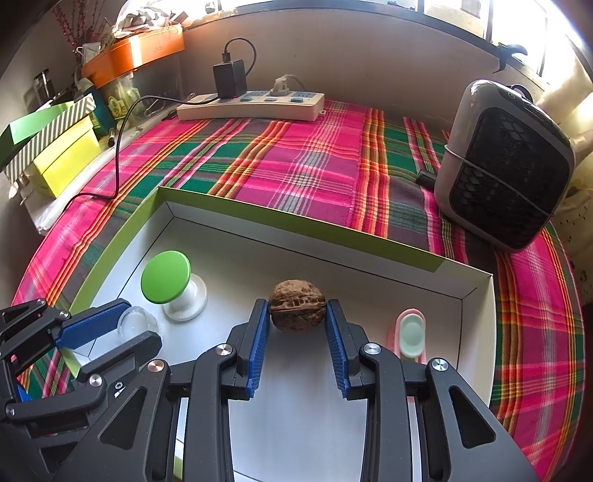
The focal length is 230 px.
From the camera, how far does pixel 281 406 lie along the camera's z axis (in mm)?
98

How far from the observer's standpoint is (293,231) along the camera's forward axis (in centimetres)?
13.7

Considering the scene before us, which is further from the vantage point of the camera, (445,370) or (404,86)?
(404,86)

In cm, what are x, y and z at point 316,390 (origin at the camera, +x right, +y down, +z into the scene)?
(1.2, 7.4, 10.3)

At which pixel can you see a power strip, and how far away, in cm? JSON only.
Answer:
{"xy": [252, 104], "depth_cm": 28.6}

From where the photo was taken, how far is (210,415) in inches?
1.88

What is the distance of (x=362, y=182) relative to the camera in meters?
0.20

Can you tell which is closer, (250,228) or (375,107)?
(250,228)

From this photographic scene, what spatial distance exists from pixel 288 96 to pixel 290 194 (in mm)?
211

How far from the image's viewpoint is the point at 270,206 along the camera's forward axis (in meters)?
0.18

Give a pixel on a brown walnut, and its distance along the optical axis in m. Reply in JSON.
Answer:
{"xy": [297, 306], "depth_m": 0.109}

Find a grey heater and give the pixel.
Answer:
(508, 163)

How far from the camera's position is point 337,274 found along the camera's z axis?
0.467 feet

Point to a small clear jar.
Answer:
(135, 321)

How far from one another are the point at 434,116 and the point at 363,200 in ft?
1.06

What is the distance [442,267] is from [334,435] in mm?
110

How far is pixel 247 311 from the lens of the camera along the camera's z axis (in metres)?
0.13

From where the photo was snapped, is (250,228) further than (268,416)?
Yes

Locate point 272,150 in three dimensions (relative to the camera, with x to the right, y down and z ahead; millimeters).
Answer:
(-25, -108, 234)

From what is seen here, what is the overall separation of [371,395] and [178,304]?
0.375 feet

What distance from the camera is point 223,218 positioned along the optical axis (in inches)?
6.01
